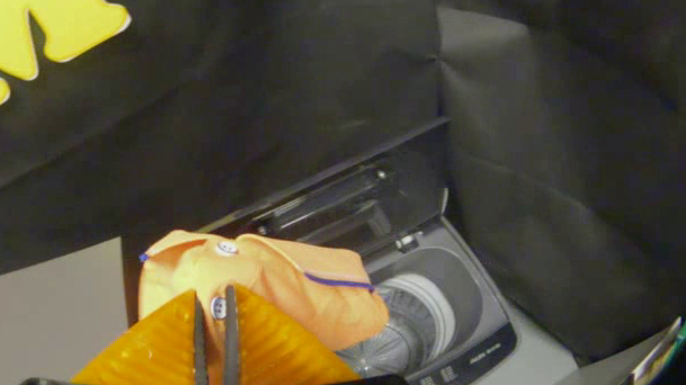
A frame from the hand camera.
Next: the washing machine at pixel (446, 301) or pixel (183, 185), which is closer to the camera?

Looking at the washing machine at pixel (446, 301) and pixel (183, 185), the camera sits closer to the washing machine at pixel (446, 301).

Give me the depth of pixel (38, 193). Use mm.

Pixel (38, 193) lies at roughly 523 millimetres from the camera.

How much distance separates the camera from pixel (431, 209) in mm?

Seen from the camera, pixel (431, 209) lies at a depth of 512 millimetres.

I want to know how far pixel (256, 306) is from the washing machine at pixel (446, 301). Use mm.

Between pixel (256, 306) and the washing machine at pixel (446, 301), the distance is 450 millimetres.

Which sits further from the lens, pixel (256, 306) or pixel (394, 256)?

Of pixel (394, 256) and pixel (256, 306), the camera is farther from pixel (394, 256).

